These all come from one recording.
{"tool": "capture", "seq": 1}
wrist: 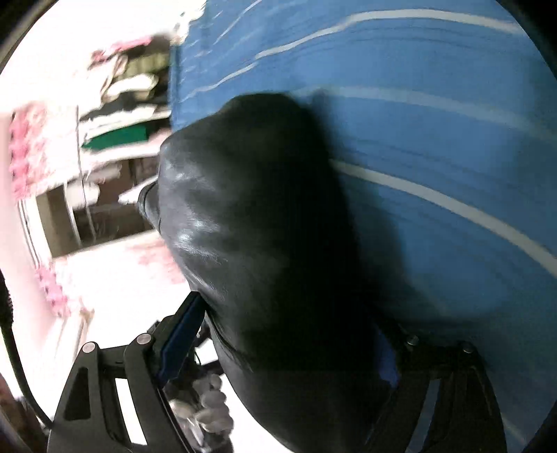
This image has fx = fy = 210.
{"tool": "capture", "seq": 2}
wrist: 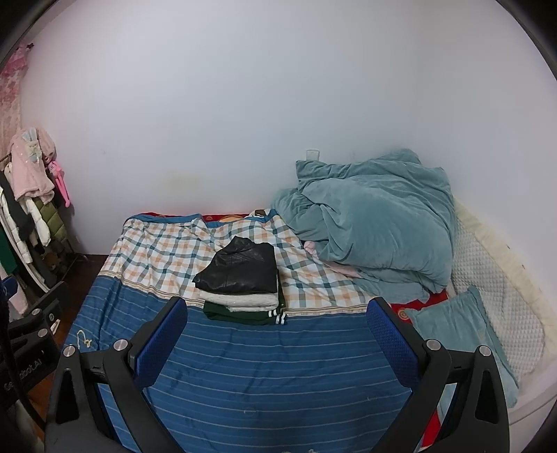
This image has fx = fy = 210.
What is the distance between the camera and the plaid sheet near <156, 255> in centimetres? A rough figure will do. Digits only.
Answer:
103
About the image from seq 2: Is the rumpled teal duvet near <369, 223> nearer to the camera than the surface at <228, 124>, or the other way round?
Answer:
rumpled teal duvet near <369, 223>
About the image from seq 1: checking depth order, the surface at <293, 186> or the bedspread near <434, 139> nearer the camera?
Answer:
bedspread near <434, 139>
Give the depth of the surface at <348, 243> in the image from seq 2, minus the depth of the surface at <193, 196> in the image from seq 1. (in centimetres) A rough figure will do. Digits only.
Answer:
72
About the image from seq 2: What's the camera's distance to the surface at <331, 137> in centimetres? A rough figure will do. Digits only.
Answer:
110
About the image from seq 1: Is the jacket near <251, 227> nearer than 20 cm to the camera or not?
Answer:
Yep.
